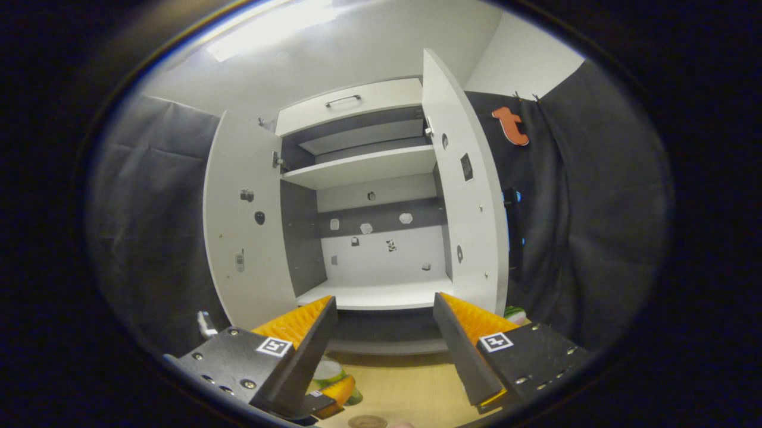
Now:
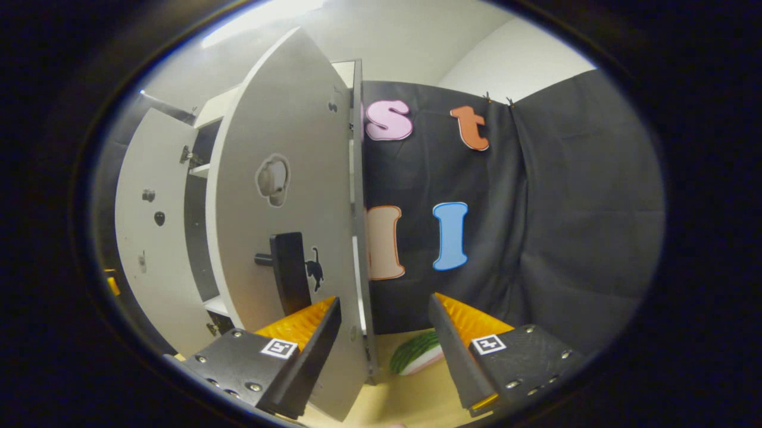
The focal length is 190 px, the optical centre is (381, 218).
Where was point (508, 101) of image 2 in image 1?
[535, 97]
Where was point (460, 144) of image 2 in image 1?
[506, 142]
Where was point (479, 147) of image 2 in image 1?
[521, 142]
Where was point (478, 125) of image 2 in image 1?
[517, 123]
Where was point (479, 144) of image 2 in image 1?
[521, 140]
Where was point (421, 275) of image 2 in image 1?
hidden
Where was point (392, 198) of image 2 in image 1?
hidden
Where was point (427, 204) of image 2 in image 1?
hidden
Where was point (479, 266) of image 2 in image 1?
[535, 247]
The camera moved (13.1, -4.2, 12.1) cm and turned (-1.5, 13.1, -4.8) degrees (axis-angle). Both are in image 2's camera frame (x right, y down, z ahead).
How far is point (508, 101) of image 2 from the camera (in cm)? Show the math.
Match in image 1: (535, 97)
Lens distortion: too large to triangulate
Estimated depth ≈ 74.6 cm
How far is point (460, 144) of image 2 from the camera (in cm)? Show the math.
Match in image 1: (506, 142)
Lens distortion: too large to triangulate
Estimated depth ≈ 71.1 cm
